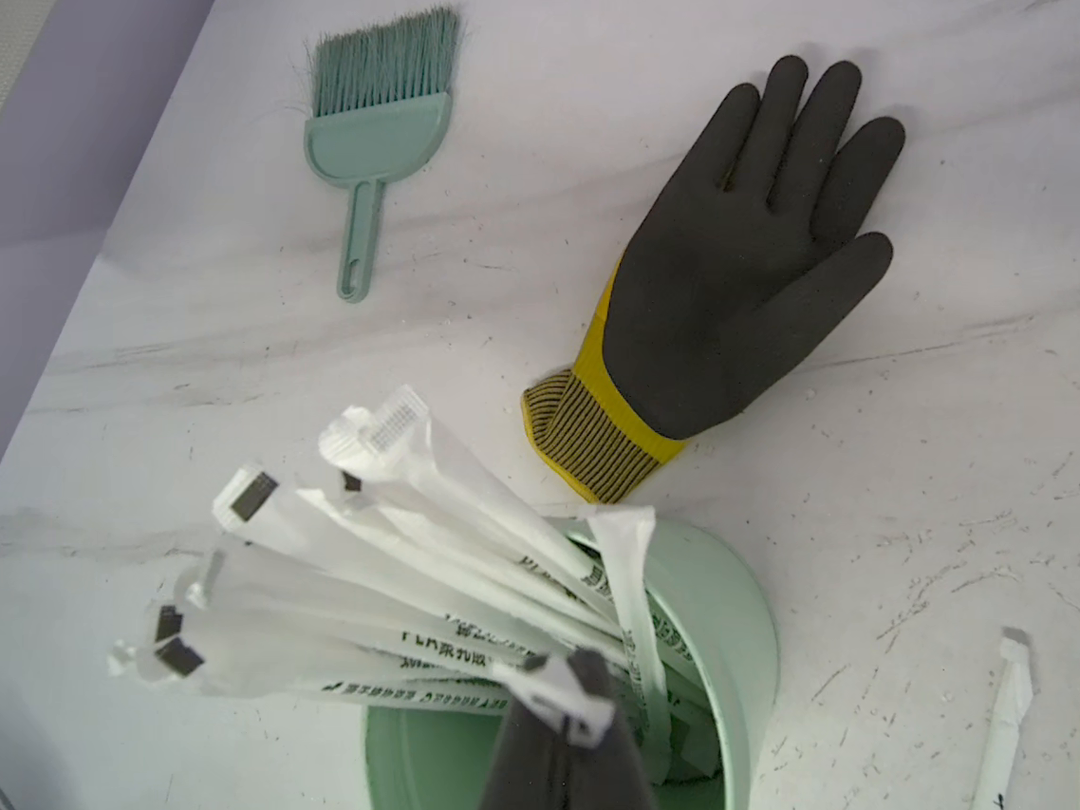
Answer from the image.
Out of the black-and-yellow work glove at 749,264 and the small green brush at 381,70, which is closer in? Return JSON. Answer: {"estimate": "black-and-yellow work glove"}
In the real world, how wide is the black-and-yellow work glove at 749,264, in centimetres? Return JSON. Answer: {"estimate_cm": 10.5}
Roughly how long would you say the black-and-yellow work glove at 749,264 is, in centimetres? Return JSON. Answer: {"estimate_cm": 21.3}
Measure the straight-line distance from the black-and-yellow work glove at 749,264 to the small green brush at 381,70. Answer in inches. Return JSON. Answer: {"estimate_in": 11.6}
